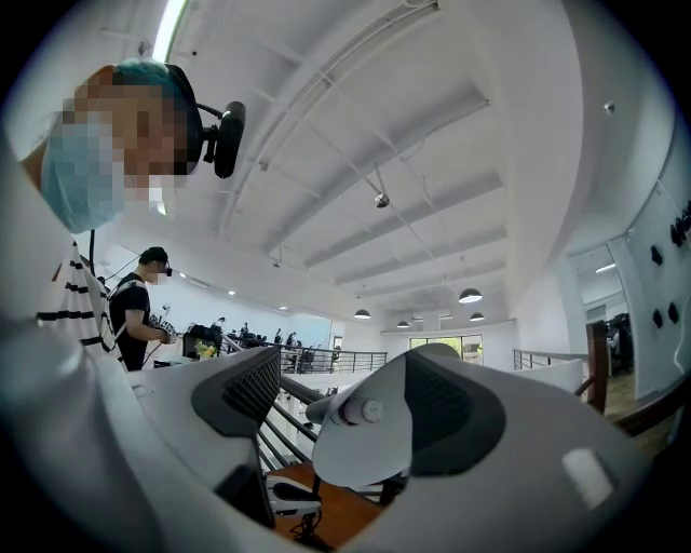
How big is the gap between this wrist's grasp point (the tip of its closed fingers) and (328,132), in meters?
2.61

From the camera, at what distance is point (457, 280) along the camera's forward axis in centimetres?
447.0

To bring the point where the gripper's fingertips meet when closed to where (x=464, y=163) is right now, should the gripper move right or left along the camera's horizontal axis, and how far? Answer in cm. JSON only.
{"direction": "right", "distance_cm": 198.7}

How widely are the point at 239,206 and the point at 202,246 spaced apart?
174.7 cm

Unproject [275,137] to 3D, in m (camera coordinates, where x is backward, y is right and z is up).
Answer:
(-1.824, -0.927, 1.899)

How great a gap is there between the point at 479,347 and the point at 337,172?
7238 millimetres

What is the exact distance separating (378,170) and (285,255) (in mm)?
3557

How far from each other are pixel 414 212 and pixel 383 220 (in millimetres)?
673

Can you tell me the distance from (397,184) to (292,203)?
6.805ft

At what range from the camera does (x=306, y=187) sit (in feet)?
8.92

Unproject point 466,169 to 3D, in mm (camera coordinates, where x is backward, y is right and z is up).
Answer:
(-2034, 2073, 1706)

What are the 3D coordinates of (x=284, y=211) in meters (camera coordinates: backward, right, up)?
(-3.314, -1.238, 1.324)

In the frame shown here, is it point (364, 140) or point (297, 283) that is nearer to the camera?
point (364, 140)

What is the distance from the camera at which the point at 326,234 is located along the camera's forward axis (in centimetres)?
406.2

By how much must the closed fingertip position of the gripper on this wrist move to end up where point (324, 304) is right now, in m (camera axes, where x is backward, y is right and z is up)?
(-5.642, -0.608, -1.092)

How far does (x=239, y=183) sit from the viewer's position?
232.6 cm

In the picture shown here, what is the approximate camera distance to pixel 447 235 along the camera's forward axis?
3.43 metres

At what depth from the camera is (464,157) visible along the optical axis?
1.87 m

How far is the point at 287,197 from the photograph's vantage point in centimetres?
295.0

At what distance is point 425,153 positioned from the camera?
1981 mm

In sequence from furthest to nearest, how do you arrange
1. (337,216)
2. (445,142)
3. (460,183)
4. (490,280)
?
(490,280) → (337,216) → (460,183) → (445,142)

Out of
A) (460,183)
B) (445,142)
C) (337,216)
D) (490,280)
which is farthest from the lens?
(490,280)

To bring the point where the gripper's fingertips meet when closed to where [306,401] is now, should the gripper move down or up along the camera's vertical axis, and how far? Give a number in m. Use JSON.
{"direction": "down", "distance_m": 0.598}

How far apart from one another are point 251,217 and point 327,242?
2.03m

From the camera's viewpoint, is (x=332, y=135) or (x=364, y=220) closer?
(x=332, y=135)

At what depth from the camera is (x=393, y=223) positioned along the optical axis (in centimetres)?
343.8

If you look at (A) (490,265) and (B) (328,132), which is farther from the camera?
(A) (490,265)
